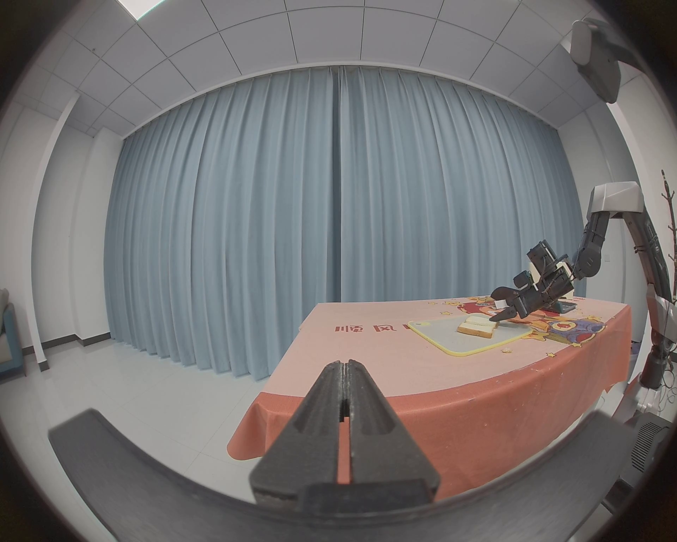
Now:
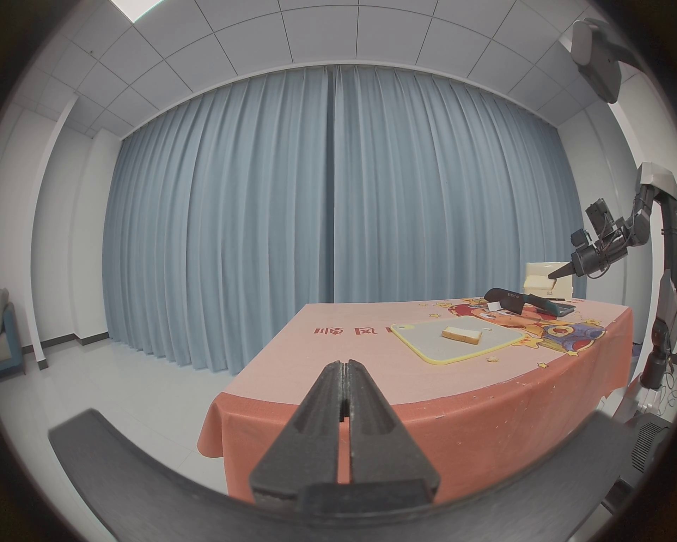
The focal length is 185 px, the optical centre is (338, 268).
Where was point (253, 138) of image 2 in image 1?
[259, 138]
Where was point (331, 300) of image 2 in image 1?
[339, 299]
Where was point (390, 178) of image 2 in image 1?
[396, 179]
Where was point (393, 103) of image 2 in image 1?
[398, 105]
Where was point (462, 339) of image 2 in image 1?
[476, 333]
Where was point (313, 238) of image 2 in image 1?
[320, 238]
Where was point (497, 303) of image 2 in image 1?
[503, 301]
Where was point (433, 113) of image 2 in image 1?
[437, 115]
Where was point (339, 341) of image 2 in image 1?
[362, 338]
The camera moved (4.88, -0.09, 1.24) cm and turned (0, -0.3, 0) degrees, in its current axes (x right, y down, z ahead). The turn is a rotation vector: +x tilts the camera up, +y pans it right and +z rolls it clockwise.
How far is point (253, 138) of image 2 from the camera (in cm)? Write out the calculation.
In image 1: (259, 138)
Lens distortion: too large to triangulate
Depth ≈ 119.6 cm
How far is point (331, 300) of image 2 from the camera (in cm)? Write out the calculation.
In image 1: (339, 299)
Lens distortion: small
Corrected for the turn = (339, 299) rotated by (0, 0.3, 0) degrees = (340, 299)
Parallax in x = 340 - 331 = 9 px, too small to triangulate
Depth ≈ 122.2 cm
